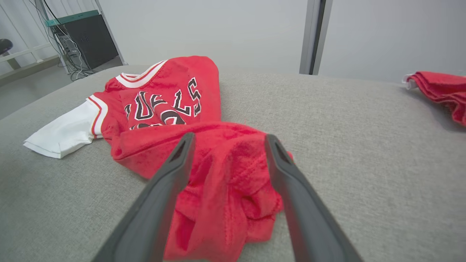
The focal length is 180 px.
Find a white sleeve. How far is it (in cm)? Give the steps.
Location: (65, 135)
Edge pixels: (38, 152), (96, 116)
Span in the image = √((96 − 38)² + (152 − 116)²) = 68 px
True span ≈ 9.0 cm
Distance = focal length × true span ÷ span in the image = 180 × 9.0 ÷ 68 = 23.8 cm
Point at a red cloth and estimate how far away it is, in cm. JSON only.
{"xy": [431, 81], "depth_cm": 23.3}
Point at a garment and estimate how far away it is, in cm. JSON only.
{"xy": [156, 104], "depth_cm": 23.4}
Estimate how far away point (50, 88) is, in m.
1.698
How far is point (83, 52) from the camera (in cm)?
163.1
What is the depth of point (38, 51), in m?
1.878
